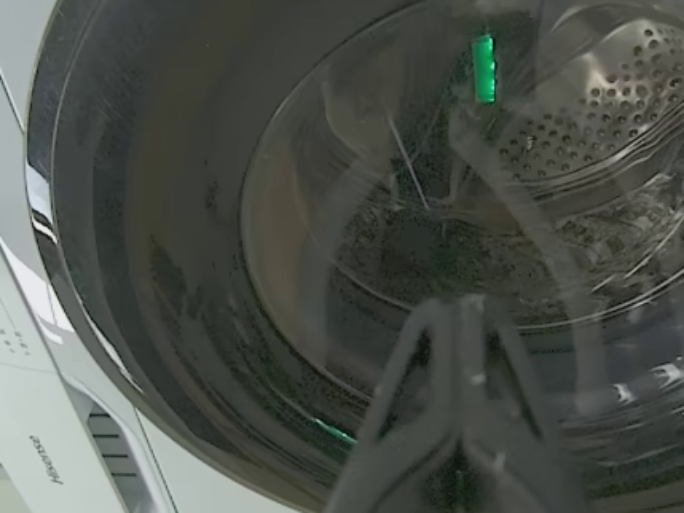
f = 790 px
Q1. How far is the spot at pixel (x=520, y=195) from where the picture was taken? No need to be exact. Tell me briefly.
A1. About 45 centimeters.

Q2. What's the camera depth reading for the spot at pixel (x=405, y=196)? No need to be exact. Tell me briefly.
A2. Maybe 45 centimeters.

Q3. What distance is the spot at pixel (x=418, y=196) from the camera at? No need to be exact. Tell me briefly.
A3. Estimated at 45 centimeters.

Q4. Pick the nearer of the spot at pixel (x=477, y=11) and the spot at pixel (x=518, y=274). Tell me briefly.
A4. Going with the spot at pixel (x=477, y=11).

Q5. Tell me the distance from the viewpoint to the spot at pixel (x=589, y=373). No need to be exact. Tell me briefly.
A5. About 48 centimeters.

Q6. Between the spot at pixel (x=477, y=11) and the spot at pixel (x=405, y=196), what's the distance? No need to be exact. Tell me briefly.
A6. Straight line: 14 centimeters.

